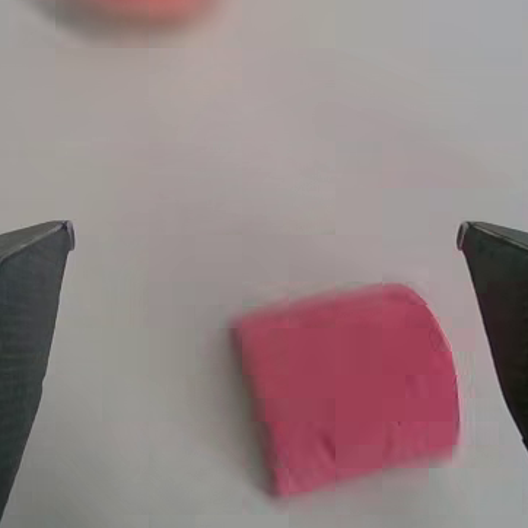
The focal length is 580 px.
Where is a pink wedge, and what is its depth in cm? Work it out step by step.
Position in the image: (346, 384)
Edges: (329, 292), (371, 473)
Size in pixels = √((371 - 329)² + (473 - 292)²) = 186 px
Real size ≈ 4.3 cm
Distance from the camera = focal length × real size / size in pixels = 580 × 4.3 / 186 = 13.4 cm
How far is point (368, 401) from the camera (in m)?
0.133
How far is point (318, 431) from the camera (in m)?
0.131
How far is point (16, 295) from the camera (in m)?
0.077
